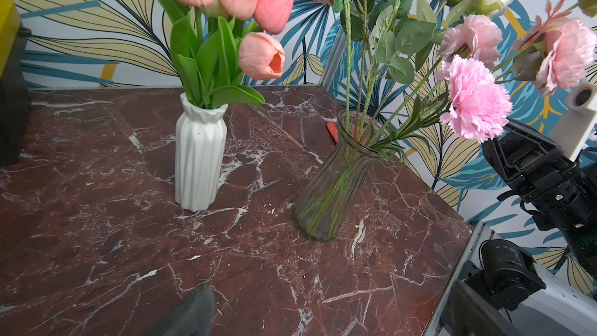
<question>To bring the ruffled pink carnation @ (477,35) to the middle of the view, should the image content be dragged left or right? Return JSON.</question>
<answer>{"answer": "left"}</answer>
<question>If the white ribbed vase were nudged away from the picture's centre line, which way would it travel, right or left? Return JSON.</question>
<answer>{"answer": "left"}</answer>
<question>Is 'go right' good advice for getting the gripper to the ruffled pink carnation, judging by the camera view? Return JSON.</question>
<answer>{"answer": "yes"}</answer>
